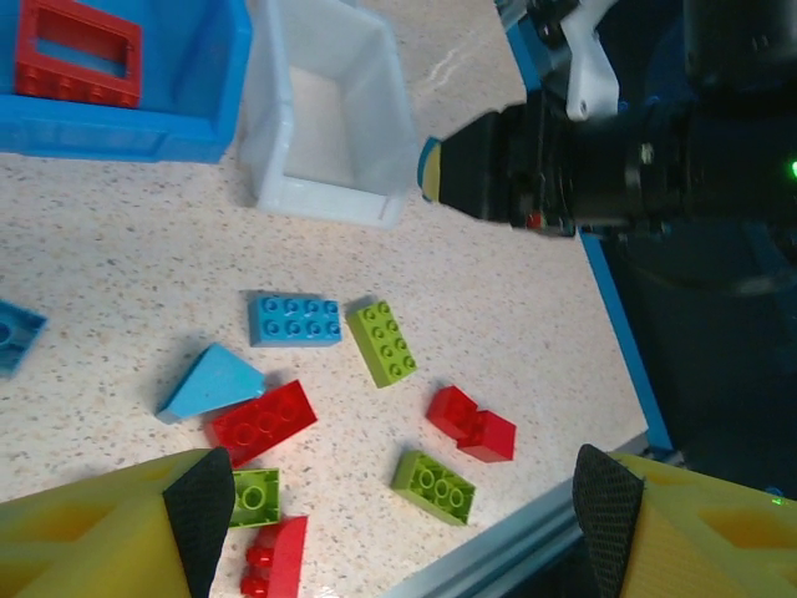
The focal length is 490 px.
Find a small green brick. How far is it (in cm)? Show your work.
Position in the image: (425, 482)
Edges: (422, 509), (448, 469)
Size in the image = √((448 - 422)² + (509 - 469)²) = 48 px
Actual size ≈ 3.6 cm
Distance = focal length × actual size / size in the image = 490 × 3.6 / 48 = 36.8 cm
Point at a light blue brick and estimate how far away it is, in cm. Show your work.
Position in the image: (283, 320)
Edges: (249, 321), (339, 321)
Size in the image = 339 - 249 = 90 px
Actual size ≈ 6.4 cm
Distance = focal length × actual size / size in the image = 490 × 6.4 / 90 = 34.8 cm
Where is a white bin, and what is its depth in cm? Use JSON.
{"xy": [330, 142], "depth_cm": 44.1}
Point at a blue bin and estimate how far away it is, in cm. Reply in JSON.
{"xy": [197, 40], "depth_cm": 31.1}
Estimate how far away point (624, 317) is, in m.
0.690
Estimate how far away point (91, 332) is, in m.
0.280
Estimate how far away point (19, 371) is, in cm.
25.4
